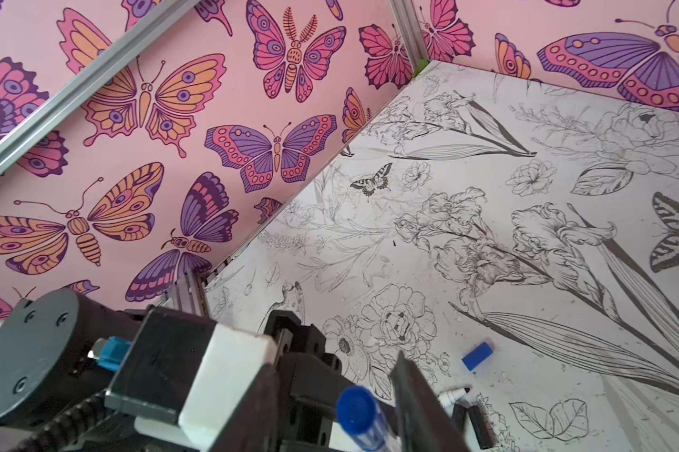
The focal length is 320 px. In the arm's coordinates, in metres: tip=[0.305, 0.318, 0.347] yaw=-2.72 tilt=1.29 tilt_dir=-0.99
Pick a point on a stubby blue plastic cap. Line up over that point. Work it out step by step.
Stubby blue plastic cap: pixel (357, 408)
Spot straight below the gripper: (344, 390)
Offset right in the image ≈ 0.004 m
Offset up in the image ≈ -0.005 m
Image right, in the arm's axes = (cos(yaw), sin(yaw)) = (cos(-2.72), sin(-2.72)) = (-0.912, -0.409)
Image up, in the arm's axes = (-sin(yaw), cos(yaw)) = (0.409, -0.912)
Move = offset right × image right + offset up × image up = 0.004 × (-0.912, -0.409) + (-0.005) × (0.409, -0.912) = (-0.006, 0.003) m
Target = tip + move = (0.305, 0.318) + (-0.006, 0.003) = (0.299, 0.321) m
Length of the move = √((-0.006)² + 0.003²) = 0.007 m
Lined up before the move (within 0.02 m)? 0.007 < 0.02, so yes
